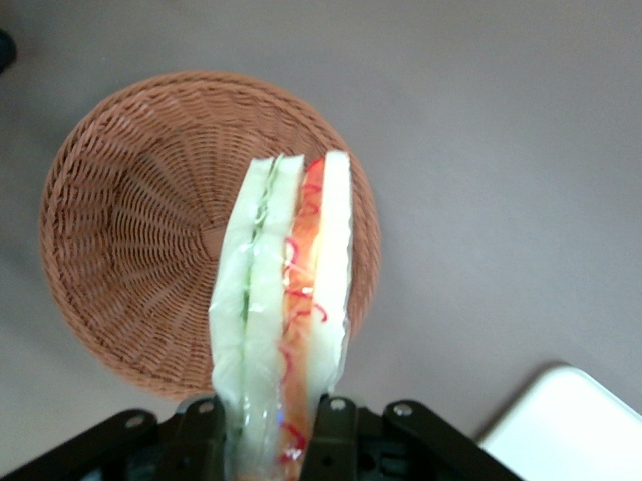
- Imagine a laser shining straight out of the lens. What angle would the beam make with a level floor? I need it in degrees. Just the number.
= 82
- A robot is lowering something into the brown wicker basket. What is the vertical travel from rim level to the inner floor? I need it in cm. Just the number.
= 4
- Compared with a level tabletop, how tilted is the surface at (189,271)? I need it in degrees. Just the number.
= 1
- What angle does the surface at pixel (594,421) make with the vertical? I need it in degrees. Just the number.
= 90
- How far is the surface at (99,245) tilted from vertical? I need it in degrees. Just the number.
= 28
